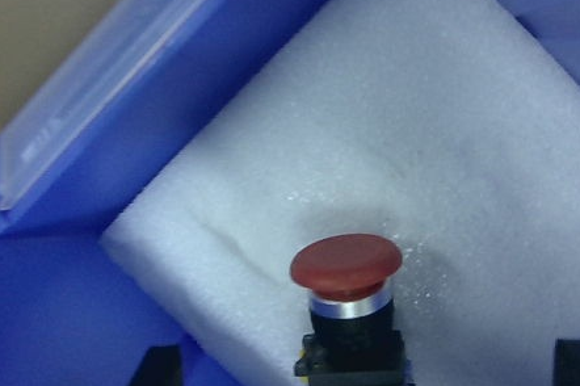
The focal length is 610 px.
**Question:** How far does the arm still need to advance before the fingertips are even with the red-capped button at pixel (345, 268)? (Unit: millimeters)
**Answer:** 20 mm from the fingertips.

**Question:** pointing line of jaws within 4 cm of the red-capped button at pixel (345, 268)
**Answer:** yes

